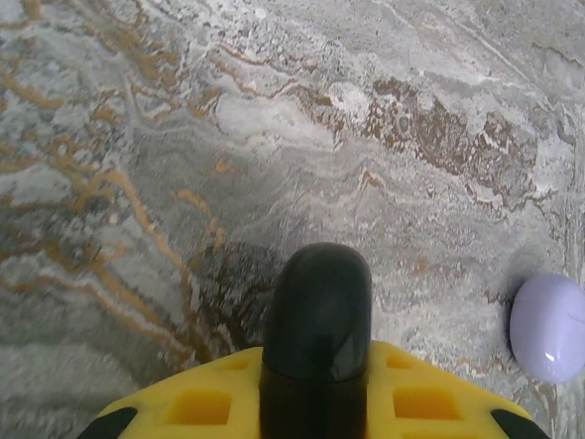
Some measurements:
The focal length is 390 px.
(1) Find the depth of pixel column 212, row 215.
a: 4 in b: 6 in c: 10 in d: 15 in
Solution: a
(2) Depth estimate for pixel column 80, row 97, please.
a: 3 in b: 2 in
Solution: a
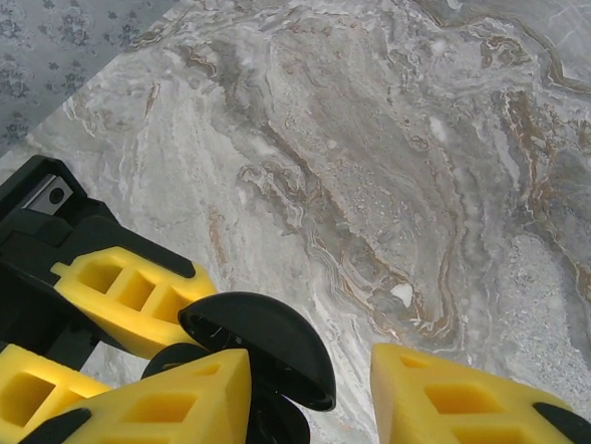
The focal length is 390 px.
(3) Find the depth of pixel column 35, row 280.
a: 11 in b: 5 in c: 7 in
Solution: b
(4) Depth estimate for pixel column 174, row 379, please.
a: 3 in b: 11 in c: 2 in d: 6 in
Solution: a
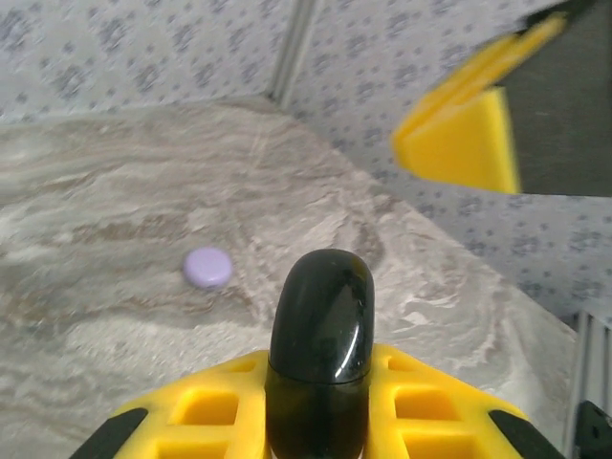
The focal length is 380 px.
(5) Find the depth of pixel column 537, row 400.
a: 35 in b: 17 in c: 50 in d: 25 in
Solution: b
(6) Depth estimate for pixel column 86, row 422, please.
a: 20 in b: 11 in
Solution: b
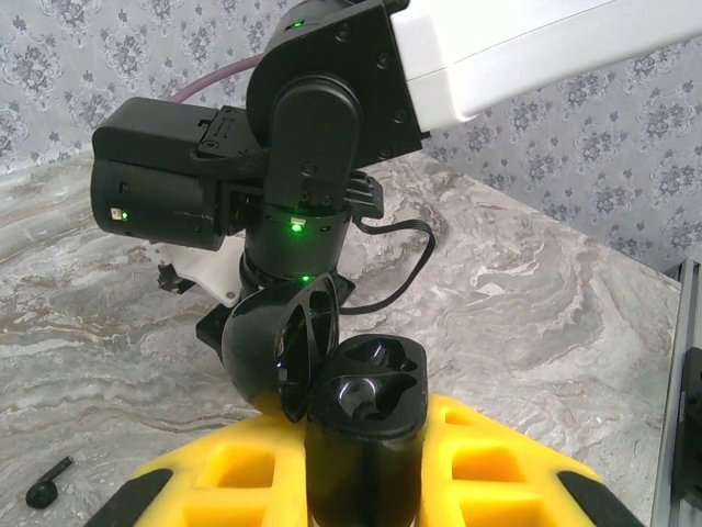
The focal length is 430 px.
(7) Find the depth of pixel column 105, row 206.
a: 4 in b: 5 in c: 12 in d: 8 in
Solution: d
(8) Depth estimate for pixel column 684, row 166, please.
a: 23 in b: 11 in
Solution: a
